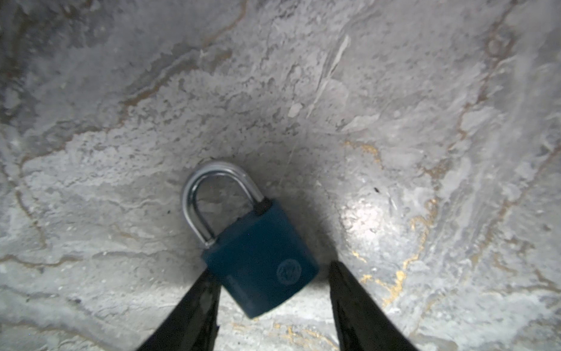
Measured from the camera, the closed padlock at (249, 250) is 0.080 m away.
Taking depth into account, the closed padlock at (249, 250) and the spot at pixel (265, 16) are 0.082 m apart.
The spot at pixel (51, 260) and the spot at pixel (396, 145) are 0.172 m apart.
